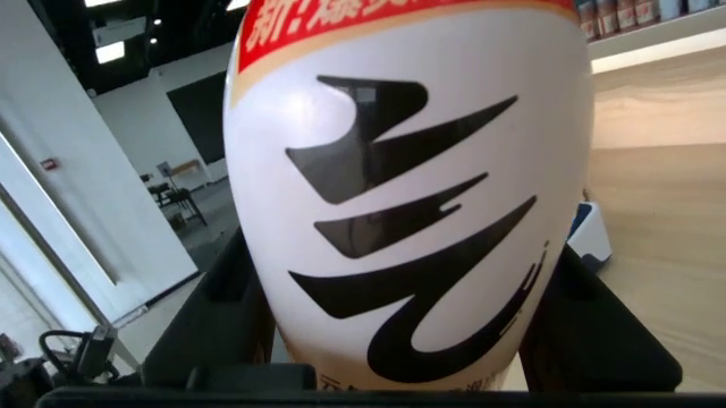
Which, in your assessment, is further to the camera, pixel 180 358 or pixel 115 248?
pixel 115 248

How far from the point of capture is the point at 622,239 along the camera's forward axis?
0.428 metres

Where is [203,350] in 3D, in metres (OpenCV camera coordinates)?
(-0.030, 0.028, 0.071)

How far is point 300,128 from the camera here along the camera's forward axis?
0.189 feet

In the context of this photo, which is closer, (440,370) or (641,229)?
(440,370)

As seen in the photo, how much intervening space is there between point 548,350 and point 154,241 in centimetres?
333.6

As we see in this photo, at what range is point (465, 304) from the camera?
0.223 feet

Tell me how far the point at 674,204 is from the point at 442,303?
1.705 ft

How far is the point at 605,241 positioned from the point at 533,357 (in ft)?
1.233

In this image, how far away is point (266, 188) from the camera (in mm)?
64

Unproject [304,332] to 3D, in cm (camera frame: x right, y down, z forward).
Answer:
(-1.2, 2.7, 7.7)

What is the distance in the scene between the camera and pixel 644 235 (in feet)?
1.377

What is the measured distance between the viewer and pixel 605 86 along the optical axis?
0.599 meters

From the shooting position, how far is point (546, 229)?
0.217ft

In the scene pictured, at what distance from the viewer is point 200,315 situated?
0.257 ft

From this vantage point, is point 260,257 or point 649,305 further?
point 649,305

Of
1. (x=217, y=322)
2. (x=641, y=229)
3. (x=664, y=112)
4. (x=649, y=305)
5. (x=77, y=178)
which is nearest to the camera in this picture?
(x=217, y=322)

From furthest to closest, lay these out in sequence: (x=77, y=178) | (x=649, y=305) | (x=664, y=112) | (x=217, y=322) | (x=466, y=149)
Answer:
(x=77, y=178), (x=664, y=112), (x=649, y=305), (x=217, y=322), (x=466, y=149)

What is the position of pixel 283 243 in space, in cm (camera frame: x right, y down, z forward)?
(-1.4, 0.7, 6.8)

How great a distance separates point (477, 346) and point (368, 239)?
0.110ft

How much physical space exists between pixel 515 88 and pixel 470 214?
2.0cm

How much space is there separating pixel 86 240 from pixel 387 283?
333.4 cm

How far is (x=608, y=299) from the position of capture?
0.080 m
